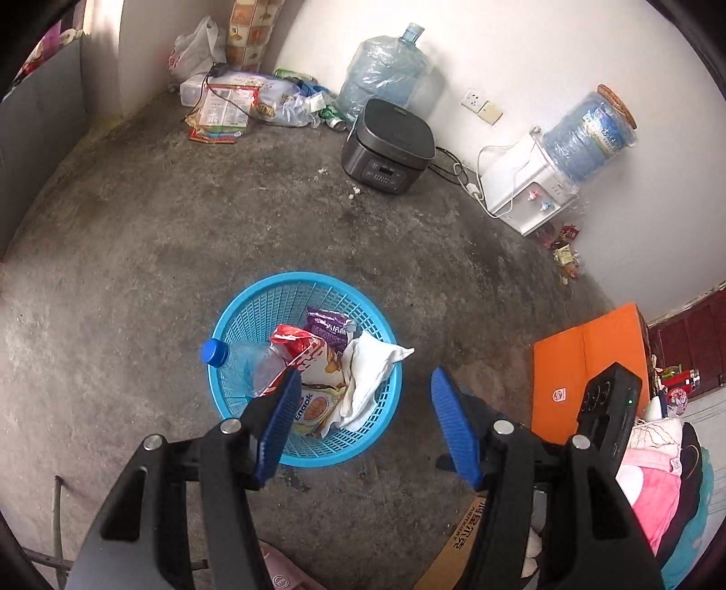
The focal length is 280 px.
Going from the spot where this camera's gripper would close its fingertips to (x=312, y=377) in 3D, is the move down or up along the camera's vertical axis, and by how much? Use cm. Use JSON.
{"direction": "down", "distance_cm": 5.9}

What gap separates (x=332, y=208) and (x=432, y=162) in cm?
58.7

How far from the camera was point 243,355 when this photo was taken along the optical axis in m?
0.317

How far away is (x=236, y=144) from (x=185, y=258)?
40.9cm

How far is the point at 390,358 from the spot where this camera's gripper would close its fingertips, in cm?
23.7

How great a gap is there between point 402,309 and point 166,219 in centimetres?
61.4

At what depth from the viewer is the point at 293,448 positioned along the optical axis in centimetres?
31.7

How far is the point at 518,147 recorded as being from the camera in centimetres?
90.7

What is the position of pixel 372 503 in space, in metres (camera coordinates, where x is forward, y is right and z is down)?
(0.479, 0.020, 0.412)

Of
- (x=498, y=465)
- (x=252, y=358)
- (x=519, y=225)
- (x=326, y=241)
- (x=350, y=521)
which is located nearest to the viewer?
(x=498, y=465)

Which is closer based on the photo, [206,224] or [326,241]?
[206,224]

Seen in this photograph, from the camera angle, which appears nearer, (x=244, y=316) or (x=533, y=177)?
(x=244, y=316)

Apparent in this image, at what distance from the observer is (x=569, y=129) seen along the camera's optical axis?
67.5cm

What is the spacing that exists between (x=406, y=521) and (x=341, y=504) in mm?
170

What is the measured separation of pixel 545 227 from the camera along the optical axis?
1.179 meters

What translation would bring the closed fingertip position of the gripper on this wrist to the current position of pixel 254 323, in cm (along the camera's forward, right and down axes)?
(21.3, -14.0, -1.2)

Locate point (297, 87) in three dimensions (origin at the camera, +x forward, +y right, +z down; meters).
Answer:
(0.760, -0.234, -0.787)

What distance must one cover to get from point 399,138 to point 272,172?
359mm

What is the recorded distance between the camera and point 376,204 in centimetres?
78.4

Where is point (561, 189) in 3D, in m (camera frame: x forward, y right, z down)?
(0.828, 0.785, -0.461)

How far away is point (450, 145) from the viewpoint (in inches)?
42.52

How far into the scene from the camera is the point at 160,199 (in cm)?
51.4

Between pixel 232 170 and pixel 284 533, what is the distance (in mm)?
857

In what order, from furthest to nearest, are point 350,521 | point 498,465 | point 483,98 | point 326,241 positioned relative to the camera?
point 483,98, point 326,241, point 350,521, point 498,465

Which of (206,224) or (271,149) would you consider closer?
(206,224)

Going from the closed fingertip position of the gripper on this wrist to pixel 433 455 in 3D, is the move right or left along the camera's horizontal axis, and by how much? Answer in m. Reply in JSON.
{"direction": "right", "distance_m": 0.166}

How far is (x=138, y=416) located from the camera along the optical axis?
36.0 cm
